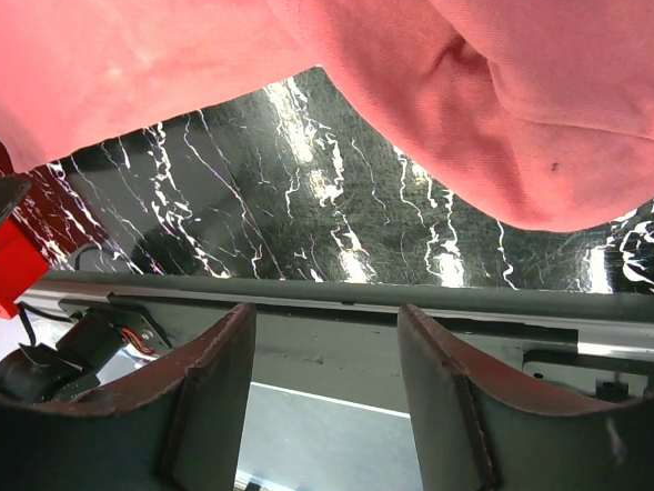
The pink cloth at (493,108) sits 17.9 cm from the camera.
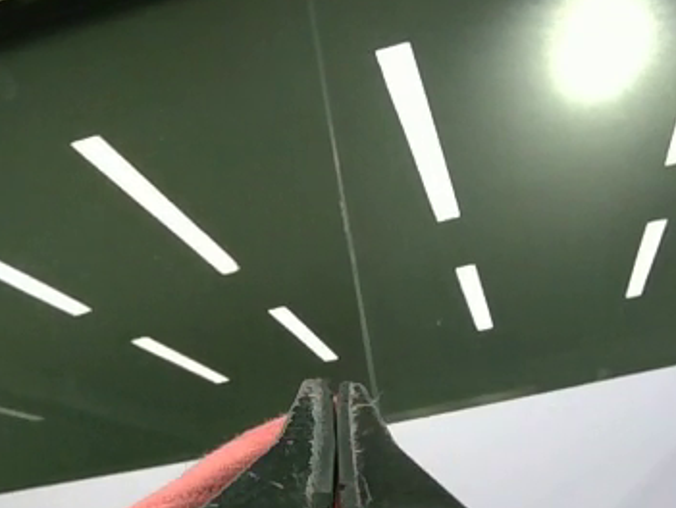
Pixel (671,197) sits 123.4 cm from the camera.
